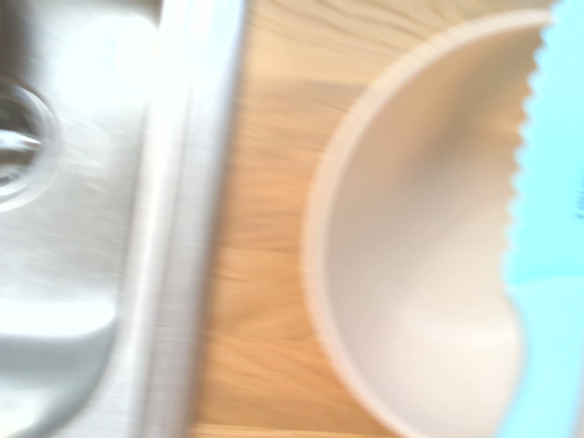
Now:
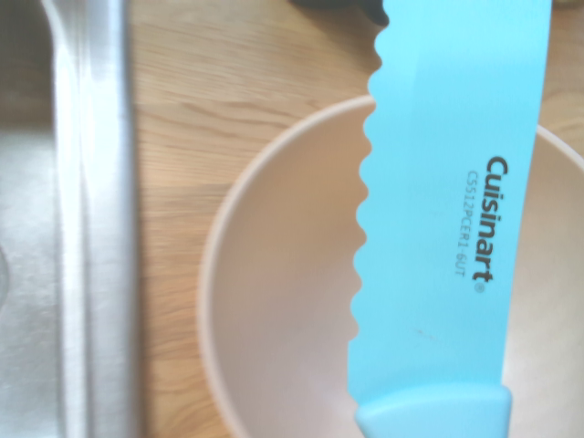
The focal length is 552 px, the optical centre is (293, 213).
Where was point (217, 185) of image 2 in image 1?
[319, 84]
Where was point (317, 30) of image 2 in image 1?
out of view
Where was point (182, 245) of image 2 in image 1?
[272, 139]
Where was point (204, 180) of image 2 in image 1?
[307, 75]
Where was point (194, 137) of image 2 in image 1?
[305, 26]
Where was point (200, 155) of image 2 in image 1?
[307, 47]
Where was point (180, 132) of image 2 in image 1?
[290, 18]
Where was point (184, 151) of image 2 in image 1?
[291, 40]
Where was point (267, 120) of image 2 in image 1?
[385, 22]
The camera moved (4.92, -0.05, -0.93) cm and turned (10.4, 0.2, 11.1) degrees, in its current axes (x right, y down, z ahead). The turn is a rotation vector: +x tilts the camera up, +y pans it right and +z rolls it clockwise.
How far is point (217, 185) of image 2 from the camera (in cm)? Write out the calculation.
In image 1: (319, 84)
Lens distortion: small
With the camera's turn undone = (319, 84) rotated by (-10.4, -0.2, -11.1) degrees = (301, 184)
Shift in x = 301 − 217 = 84 px
Pixels from centre = 301 − 293 = 8 px
Depth = (focal length × move right − pixels from centre × move ahead) ÷ shift = (552 × 4.92 − 8 × (-0.93)) ÷ 84 = (2715.84 − (-7.44)) ÷ 84 = 2723.28 ÷ 84 = 32.4 cm
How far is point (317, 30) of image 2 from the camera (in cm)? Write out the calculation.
In image 1: out of view, so can't triangulate
Depth by eye ≈ 34.7 cm
